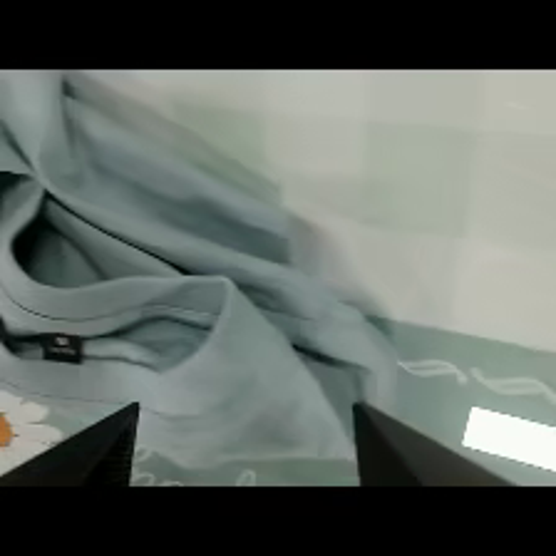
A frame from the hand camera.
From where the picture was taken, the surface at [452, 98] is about 20.4 centimetres away.
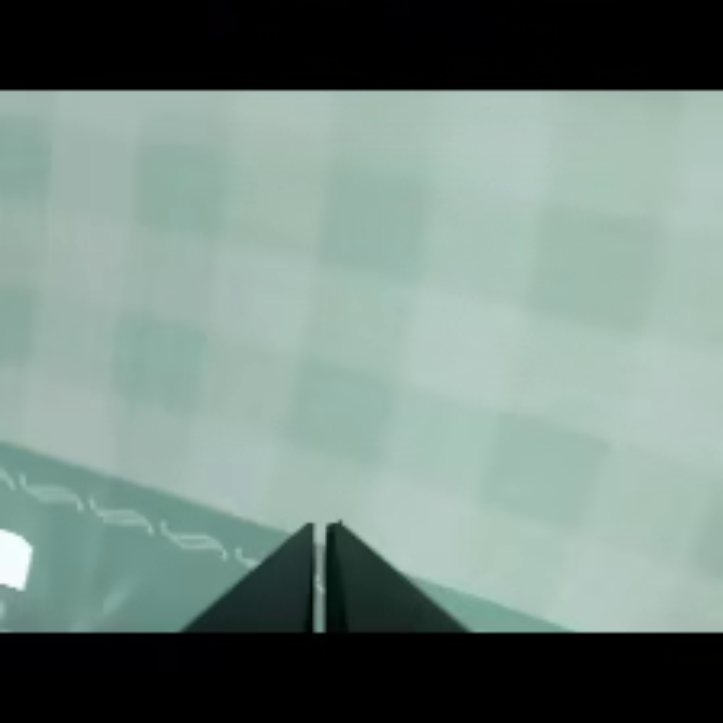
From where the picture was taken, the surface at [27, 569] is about 36.2 centimetres away.
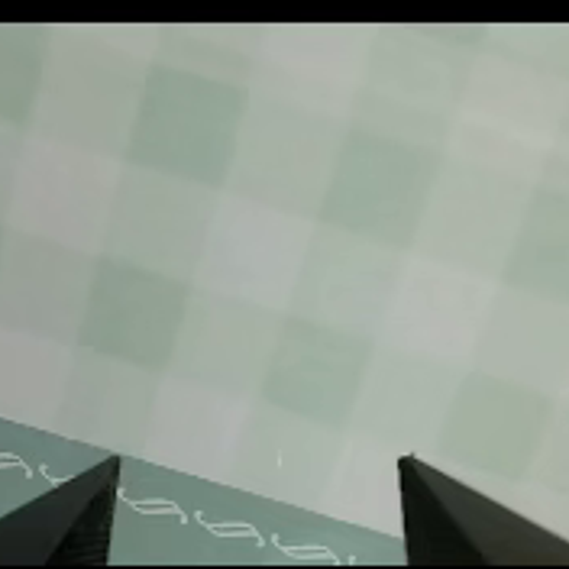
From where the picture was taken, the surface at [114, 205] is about 30.0 centimetres away.
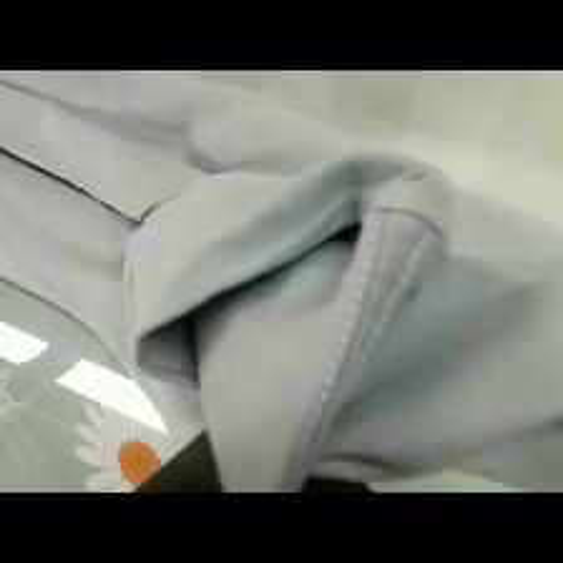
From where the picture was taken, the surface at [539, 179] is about 25.4 centimetres away.
